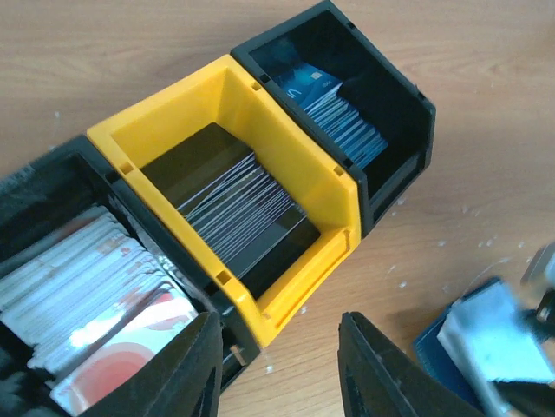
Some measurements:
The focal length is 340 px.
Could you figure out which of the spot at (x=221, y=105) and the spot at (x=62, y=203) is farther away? The spot at (x=221, y=105).
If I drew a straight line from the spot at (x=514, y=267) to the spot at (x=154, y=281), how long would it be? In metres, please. Approx. 0.371 metres.
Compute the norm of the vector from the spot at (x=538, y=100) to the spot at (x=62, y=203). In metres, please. Approx. 0.597 metres.
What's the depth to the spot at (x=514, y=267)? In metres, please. Approx. 0.368 metres.
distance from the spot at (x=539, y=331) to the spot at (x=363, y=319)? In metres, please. Approx. 0.322 metres.
